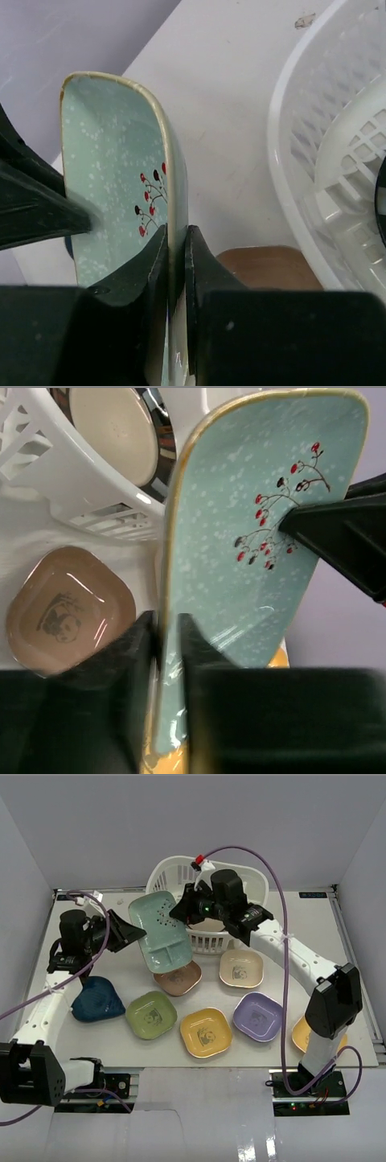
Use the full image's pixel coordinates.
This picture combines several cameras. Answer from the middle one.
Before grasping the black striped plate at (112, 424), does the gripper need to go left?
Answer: Yes.
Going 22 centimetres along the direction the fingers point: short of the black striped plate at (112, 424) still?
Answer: Yes.
